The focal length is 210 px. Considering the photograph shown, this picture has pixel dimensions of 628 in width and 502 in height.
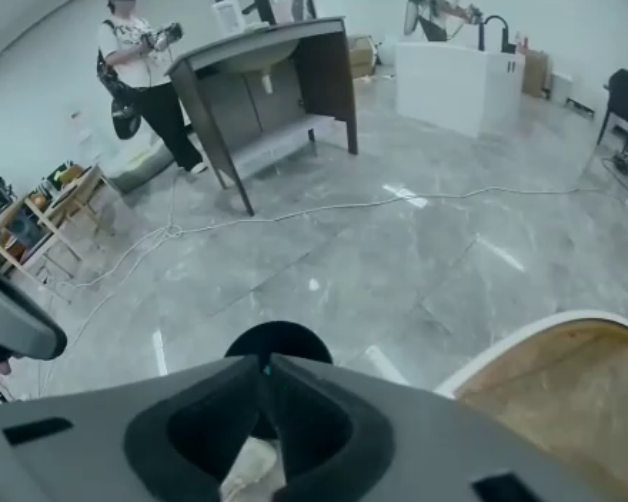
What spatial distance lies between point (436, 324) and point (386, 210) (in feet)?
1.65

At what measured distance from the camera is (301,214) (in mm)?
982

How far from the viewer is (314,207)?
100.1 cm

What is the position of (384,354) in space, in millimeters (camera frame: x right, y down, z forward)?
(207, 286, 578)

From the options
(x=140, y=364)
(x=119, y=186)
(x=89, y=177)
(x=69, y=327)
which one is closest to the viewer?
(x=140, y=364)

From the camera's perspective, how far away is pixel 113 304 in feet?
2.51

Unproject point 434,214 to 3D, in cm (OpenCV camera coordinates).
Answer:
(50.9, -14.9, 87.8)

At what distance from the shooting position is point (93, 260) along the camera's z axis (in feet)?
3.36

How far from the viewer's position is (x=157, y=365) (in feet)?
1.91

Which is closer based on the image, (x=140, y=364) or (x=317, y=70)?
(x=140, y=364)

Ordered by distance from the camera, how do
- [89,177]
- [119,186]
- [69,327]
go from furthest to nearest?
1. [119,186]
2. [89,177]
3. [69,327]

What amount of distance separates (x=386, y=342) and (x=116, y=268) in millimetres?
1410

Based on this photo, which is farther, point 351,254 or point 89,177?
point 89,177

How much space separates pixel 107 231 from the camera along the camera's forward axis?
117.8 centimetres

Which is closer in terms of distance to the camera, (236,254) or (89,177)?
(236,254)

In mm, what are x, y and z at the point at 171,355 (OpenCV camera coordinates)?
(-487, 382, 607)

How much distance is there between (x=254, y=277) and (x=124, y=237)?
1141 millimetres

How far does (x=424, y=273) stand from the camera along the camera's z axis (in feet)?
2.37

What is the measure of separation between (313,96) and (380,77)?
7.731 ft

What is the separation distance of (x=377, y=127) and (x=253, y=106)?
0.91m

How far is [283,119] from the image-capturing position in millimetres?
1259

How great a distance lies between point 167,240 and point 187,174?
83.3cm

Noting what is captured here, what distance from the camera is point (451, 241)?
78.4cm
